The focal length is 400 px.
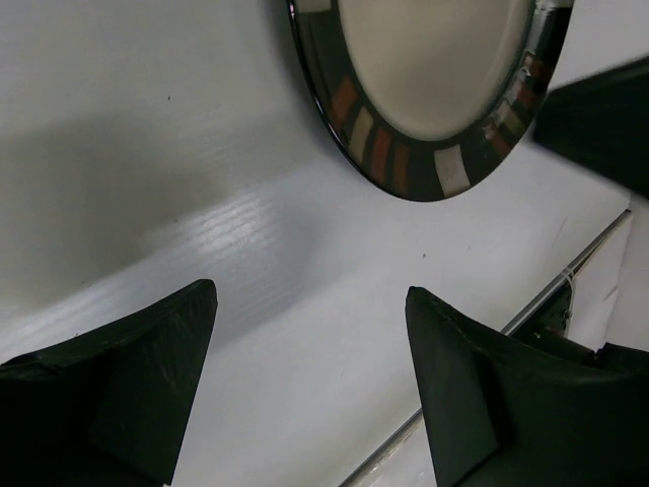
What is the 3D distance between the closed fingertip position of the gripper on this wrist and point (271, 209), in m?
0.06

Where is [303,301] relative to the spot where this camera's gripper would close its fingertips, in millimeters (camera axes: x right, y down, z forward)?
(-6, 14, 76)

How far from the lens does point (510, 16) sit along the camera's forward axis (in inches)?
10.23

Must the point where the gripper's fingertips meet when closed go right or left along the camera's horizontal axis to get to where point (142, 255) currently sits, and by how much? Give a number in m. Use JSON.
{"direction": "left", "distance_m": 0.067}

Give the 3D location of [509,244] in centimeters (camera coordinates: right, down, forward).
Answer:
(17.2, -0.3, 36.8)

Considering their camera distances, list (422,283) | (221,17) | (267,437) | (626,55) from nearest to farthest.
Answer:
1. (221,17)
2. (267,437)
3. (422,283)
4. (626,55)

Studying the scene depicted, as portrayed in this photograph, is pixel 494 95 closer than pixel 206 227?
No

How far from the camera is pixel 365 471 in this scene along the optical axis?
329 mm

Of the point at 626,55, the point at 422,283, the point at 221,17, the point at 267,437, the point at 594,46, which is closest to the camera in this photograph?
the point at 221,17

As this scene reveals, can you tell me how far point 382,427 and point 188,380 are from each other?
9.84 inches

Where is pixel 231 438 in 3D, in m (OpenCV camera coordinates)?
(-0.053, 0.109, 0.224)

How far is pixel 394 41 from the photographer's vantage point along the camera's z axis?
0.21 meters

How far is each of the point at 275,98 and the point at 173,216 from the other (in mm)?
67

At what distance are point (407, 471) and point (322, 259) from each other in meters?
0.27

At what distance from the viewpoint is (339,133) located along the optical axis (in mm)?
175

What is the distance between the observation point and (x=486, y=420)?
0.07 m

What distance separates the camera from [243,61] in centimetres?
16.1

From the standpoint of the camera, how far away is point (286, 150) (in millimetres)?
187

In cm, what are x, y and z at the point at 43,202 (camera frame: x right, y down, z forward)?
(-9.5, -1.5, 13.3)

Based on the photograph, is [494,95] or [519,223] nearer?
[494,95]

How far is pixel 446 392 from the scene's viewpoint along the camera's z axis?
9.9 centimetres

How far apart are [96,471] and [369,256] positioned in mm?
190

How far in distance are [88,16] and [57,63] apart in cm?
1.8

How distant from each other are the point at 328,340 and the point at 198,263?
10.6cm

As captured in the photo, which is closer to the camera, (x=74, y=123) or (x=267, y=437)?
(x=74, y=123)

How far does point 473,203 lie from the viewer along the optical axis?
306 mm

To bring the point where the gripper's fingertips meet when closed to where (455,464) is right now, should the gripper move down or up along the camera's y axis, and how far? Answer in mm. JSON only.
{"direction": "down", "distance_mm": 34}
